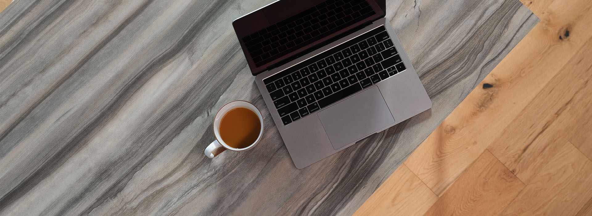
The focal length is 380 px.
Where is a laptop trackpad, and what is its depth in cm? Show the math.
Location: (355, 118)
Endpoints: (325, 131), (386, 103)
Size in pixels = sqrt((386 - 325)**2 + (131 - 103)**2) = 67 px
True size ~ 13.5 cm
Distance from the camera = focal length * true size / size in pixels = 380 * 13.5 / 67 = 76.6 cm
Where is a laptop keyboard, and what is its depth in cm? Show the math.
Location: (334, 74)
Endpoints: (273, 103), (394, 47)
Size in pixels = sqrt((394 - 273)**2 + (103 - 47)**2) = 133 px
True size ~ 27.2 cm
Distance from the camera = focal length * true size / size in pixels = 380 * 27.2 / 133 = 77.7 cm
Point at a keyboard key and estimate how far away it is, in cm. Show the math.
Location: (340, 95)
Endpoints: (319, 105), (360, 86)
Size in pixels = sqrt((360 - 319)**2 + (105 - 86)**2) = 45 px
True size ~ 9.2 cm
Distance from the camera = focal length * true size / size in pixels = 380 * 9.2 / 45 = 77.7 cm
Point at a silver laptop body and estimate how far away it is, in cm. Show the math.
Location: (350, 109)
Endpoints: (282, 137), (418, 78)
Size in pixels = sqrt((418 - 282)**2 + (137 - 78)**2) = 148 px
True size ~ 29.9 cm
Distance from the camera = focal length * true size / size in pixels = 380 * 29.9 / 148 = 76.8 cm
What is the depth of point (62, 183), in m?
0.759
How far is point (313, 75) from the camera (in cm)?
78.0
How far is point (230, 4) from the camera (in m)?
0.839
